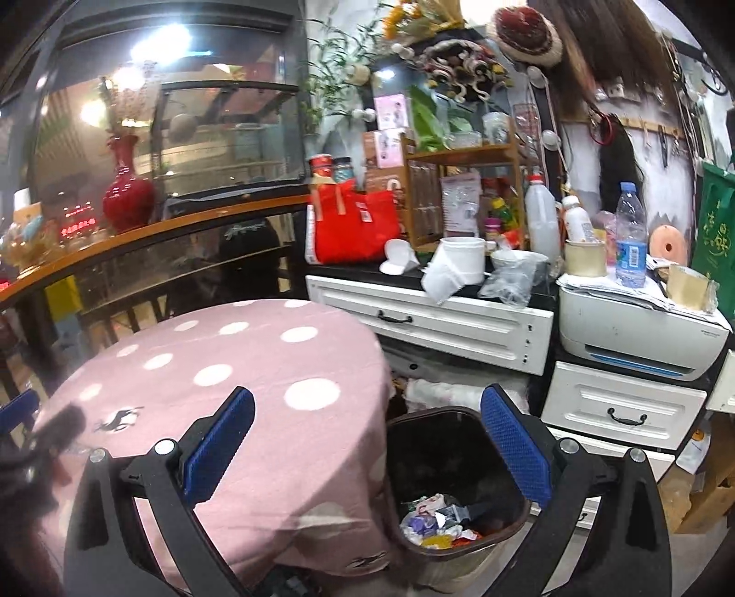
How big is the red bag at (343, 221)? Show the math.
Physical span ≈ 30.5 cm
Opposite edges: (307, 224), (398, 218)
Span in pixels = √((398 - 307)² + (224 - 218)²) = 91 px
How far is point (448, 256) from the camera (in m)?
0.581
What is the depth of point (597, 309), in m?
0.372
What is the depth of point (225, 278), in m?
1.334
